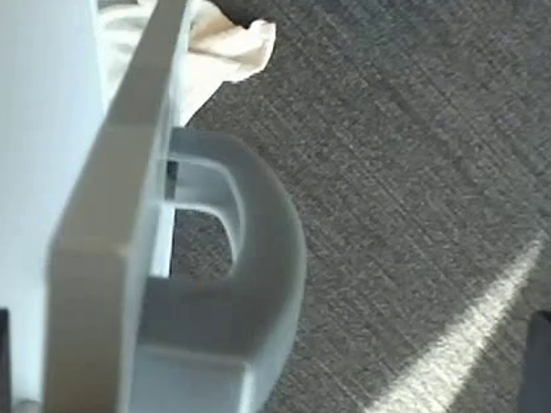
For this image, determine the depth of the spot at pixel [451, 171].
Somewhere near 1243 millimeters.
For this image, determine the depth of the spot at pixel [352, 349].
Somewhere near 1316 millimeters.
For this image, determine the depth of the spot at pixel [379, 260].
Somewhere near 1277 millimeters.
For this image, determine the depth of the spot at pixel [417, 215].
Somewhere near 1260 millimeters.
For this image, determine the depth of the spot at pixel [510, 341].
Somewhere near 1321 millimeters.
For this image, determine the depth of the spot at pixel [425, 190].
Somewhere near 1251 millimeters.
